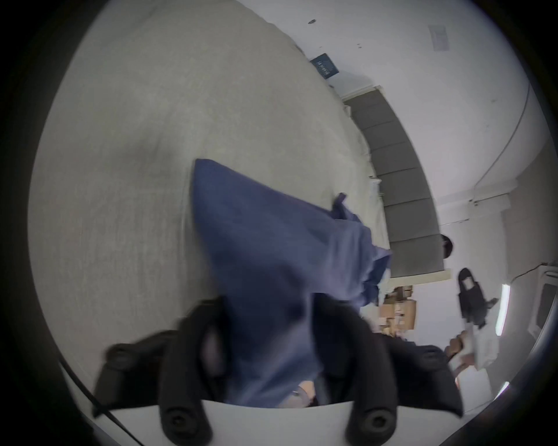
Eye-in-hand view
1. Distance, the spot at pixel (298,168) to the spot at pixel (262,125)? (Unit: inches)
around 3.0 in
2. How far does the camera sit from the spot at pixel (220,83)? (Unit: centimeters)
around 13.2 cm
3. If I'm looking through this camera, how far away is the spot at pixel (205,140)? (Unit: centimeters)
around 11.9 cm
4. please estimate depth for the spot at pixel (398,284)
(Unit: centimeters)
around 56.3 cm
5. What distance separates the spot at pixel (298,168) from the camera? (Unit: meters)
around 0.224 m
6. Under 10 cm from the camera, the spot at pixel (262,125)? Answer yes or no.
no
